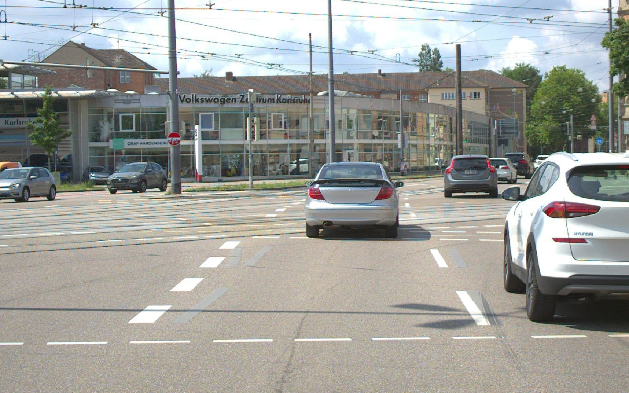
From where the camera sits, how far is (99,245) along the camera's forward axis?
69.8 feet

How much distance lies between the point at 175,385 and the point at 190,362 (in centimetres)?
110

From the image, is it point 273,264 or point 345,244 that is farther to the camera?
point 345,244

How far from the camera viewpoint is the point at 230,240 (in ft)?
72.9

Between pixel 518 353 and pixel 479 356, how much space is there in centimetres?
33

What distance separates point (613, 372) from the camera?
935cm

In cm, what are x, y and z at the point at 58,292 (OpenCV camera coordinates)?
(-299, 112, 1470)

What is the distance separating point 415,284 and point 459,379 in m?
6.75

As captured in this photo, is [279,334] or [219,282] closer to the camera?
[279,334]

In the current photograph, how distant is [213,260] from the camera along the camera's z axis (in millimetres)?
18635

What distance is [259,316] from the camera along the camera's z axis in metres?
12.6

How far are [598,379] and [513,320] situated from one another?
125 inches

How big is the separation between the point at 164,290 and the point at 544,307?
499cm

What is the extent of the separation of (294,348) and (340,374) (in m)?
1.35

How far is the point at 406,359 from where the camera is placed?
987cm

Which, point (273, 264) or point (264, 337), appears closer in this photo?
point (264, 337)

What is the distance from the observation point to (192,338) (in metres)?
11.0

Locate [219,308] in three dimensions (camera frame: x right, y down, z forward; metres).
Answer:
(-1.00, 1.17, 13.21)

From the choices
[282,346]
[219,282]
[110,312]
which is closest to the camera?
[282,346]

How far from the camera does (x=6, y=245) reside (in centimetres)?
2183

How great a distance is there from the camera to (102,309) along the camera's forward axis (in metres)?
13.1

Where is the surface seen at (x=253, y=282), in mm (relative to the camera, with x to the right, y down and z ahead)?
(-763, 1081, 15850)

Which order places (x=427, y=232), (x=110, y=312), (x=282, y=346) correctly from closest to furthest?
1. (x=282, y=346)
2. (x=110, y=312)
3. (x=427, y=232)
